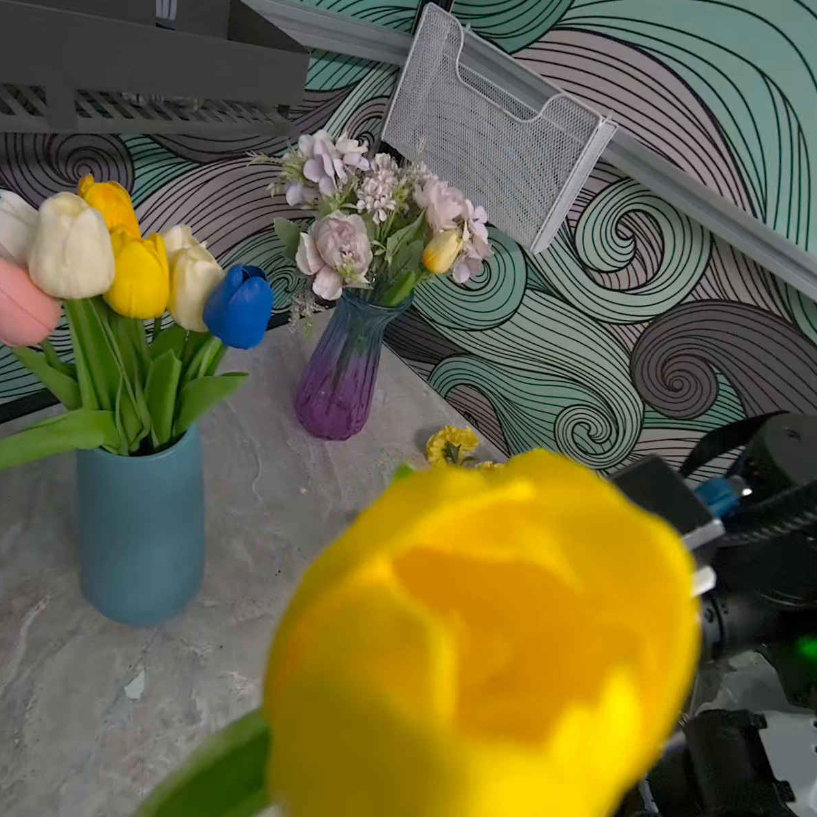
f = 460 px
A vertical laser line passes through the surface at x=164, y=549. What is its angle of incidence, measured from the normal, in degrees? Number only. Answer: 86
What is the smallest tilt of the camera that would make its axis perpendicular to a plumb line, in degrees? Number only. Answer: 41
